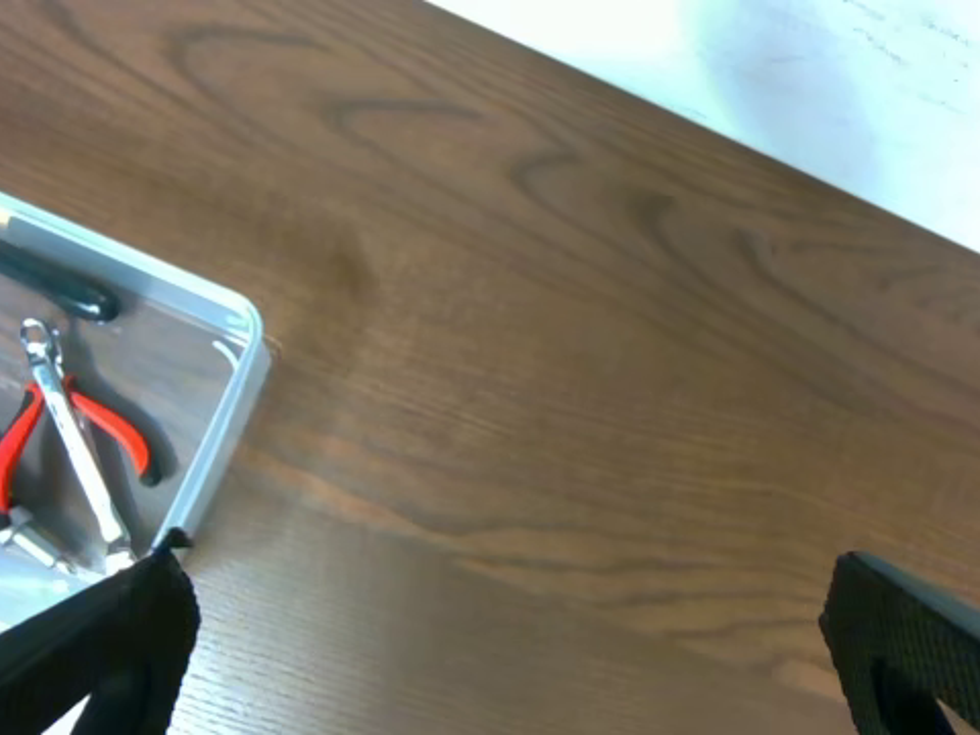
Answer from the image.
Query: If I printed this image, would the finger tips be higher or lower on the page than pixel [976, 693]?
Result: higher
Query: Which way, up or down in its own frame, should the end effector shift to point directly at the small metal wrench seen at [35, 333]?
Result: down
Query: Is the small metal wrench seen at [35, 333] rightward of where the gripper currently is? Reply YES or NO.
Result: NO
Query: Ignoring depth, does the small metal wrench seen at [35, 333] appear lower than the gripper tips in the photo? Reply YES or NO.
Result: NO
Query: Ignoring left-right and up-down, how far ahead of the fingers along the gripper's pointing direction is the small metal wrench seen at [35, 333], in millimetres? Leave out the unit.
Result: 296
